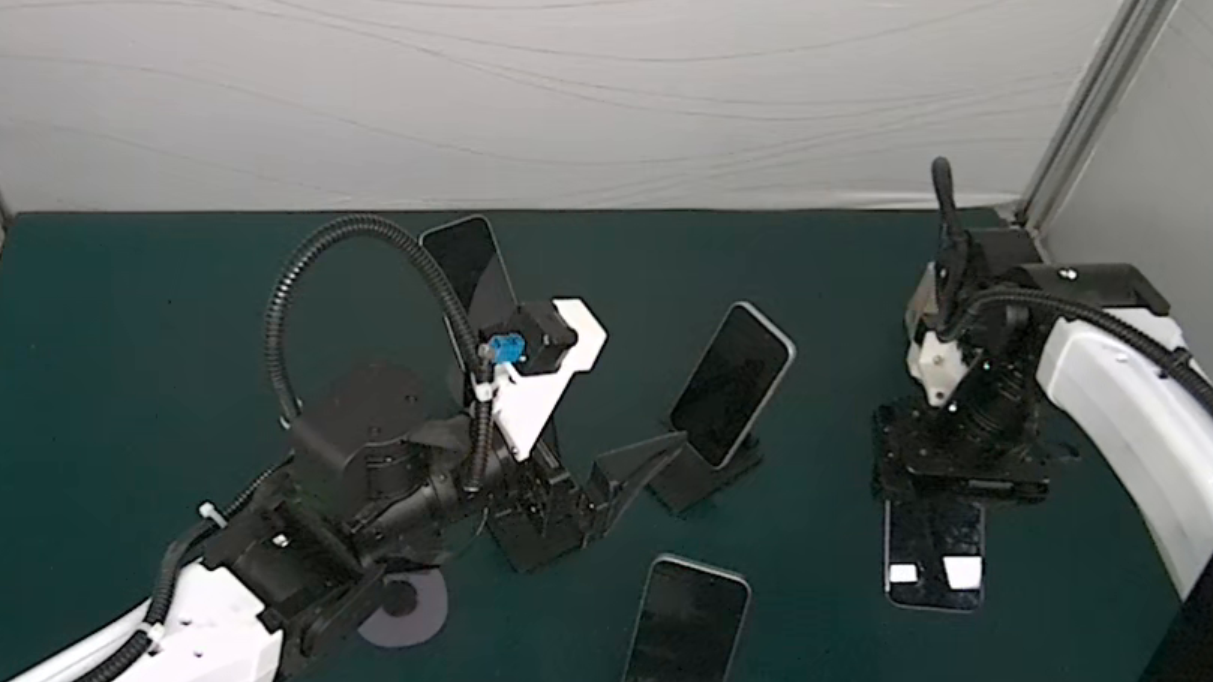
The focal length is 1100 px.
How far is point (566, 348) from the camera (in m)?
0.585
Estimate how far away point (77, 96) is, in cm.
114.5
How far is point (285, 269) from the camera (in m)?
0.508
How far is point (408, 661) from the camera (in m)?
0.895
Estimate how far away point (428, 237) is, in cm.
101.7
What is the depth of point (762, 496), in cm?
101.9
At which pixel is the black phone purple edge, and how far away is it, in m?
(741, 352), 0.940 m
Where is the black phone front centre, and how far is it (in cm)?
(688, 649), 79.3 cm
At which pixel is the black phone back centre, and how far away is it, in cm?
(464, 260), 102.0 cm
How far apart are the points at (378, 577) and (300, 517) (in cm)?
5.9
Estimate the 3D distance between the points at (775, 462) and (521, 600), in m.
0.277
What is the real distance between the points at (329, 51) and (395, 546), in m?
0.629
